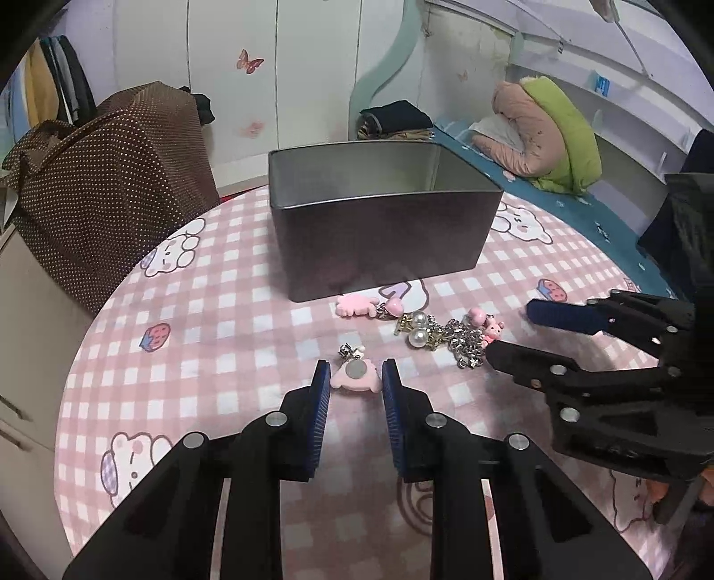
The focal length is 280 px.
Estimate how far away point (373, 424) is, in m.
0.12
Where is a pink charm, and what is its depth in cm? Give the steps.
Location: (358, 373)
Edges: (355, 390), (357, 358)
Size in pixels = sqrt((357 - 355)**2 + (390 - 358)**2) = 32 px
Physical size ~ 1.6 cm
Distance = focal length * physical size / size in pixels = 280 * 1.6 / 32 = 14.0 cm
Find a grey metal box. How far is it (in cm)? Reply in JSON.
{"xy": [365, 214], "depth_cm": 13.8}
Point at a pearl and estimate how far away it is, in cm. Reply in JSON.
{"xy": [417, 337], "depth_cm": 15.8}
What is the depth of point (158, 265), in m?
0.19
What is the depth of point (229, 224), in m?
0.23
